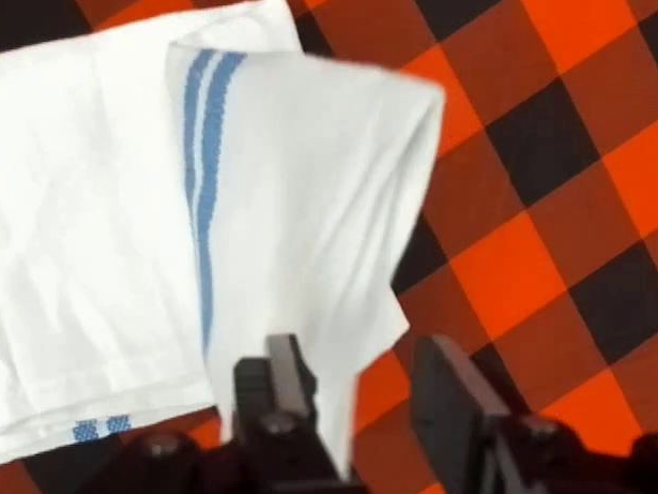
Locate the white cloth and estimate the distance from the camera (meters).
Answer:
(42, 236), 0.312 meters

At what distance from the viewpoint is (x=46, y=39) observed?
0.312m

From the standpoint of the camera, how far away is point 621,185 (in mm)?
375

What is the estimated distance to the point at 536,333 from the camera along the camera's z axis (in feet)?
1.211

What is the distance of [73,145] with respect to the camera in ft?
1.027

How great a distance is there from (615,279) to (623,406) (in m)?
0.059

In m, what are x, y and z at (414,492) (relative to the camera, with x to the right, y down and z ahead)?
(0.038, 0.111, 0.359)

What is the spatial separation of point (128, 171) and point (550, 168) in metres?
0.184

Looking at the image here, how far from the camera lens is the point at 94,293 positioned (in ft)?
1.042

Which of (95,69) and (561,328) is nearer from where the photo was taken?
(95,69)

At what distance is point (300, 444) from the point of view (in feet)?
0.403

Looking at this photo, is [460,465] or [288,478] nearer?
[288,478]

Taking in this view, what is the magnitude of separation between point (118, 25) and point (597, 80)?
208mm

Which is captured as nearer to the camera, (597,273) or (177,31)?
(177,31)

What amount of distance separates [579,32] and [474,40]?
0.154 ft

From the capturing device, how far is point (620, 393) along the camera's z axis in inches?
14.99

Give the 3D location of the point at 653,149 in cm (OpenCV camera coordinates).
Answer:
(14.1, -4.2, 37.8)

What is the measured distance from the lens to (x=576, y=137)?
36.9 centimetres
